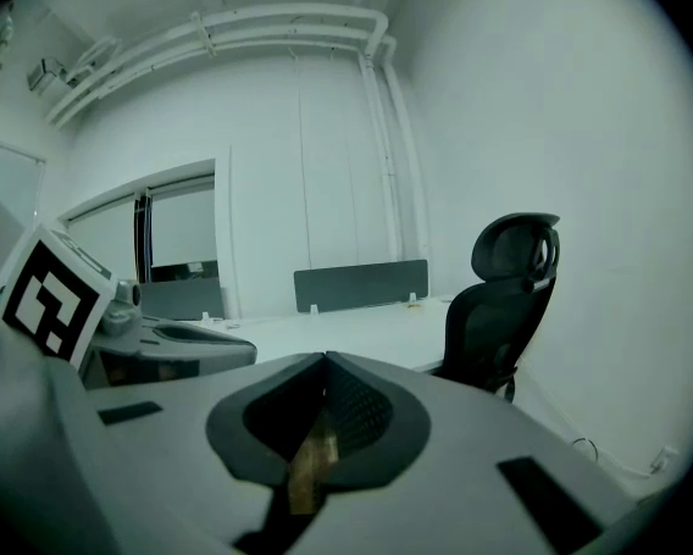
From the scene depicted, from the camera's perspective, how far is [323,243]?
1.107 metres

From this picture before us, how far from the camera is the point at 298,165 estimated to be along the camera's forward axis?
101.3cm

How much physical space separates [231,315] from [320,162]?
1.131 m

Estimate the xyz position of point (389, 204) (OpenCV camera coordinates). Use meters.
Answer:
(0.277, -0.453, 1.091)

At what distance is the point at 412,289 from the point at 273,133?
1359 mm

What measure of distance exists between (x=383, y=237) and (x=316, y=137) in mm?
814

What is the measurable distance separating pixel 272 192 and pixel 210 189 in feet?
1.836

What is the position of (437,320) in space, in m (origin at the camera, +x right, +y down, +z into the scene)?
(0.423, 0.201, 0.819)

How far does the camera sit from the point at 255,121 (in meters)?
0.902

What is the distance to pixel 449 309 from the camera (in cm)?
39.5

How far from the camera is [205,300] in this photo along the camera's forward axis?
0.891 m

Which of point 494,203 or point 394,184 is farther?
point 394,184

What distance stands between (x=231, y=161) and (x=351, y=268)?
1033mm

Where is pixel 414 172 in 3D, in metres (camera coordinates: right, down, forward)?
(0.472, -0.699, 1.108)

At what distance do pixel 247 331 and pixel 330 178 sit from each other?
100.7 cm

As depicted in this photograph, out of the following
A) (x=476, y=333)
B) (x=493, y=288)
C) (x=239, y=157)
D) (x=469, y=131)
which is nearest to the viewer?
(x=493, y=288)

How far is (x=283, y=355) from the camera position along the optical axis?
60.0 centimetres

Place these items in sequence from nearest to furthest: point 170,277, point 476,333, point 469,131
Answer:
point 476,333 → point 469,131 → point 170,277

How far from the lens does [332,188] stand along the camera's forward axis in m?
1.080

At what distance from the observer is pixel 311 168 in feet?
3.397

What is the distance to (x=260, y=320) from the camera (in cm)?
94.8

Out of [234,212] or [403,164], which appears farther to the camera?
[403,164]
